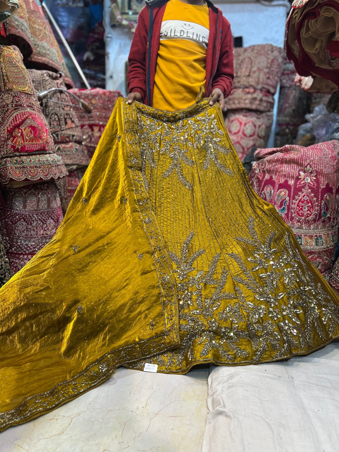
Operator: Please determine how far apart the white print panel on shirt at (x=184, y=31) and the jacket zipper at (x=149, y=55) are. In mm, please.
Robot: 221mm
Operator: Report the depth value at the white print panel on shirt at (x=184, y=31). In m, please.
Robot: 2.806m
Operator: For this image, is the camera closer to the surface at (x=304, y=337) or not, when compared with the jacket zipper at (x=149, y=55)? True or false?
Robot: true
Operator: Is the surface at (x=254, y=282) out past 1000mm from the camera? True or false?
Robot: true
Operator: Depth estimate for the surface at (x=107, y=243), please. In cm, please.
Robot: 229.9cm
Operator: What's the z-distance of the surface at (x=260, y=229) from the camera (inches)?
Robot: 93.5in
